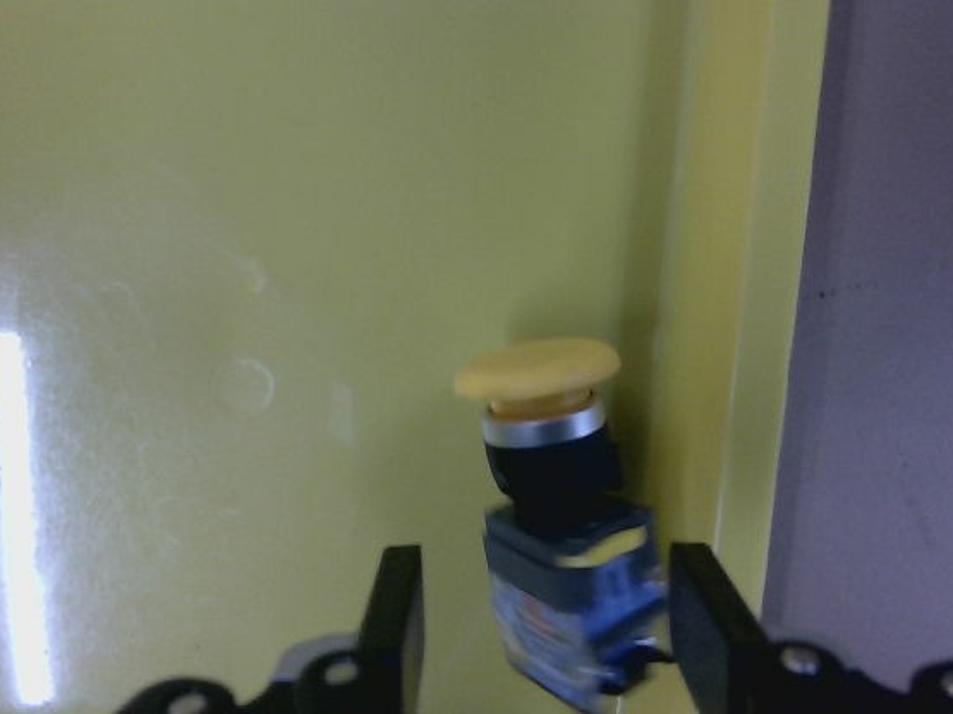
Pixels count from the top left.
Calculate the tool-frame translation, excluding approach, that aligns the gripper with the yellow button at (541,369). Right: 0.1 centimetres, up: 4.0 centimetres.
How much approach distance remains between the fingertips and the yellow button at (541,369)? Roughly 2.5 centimetres.
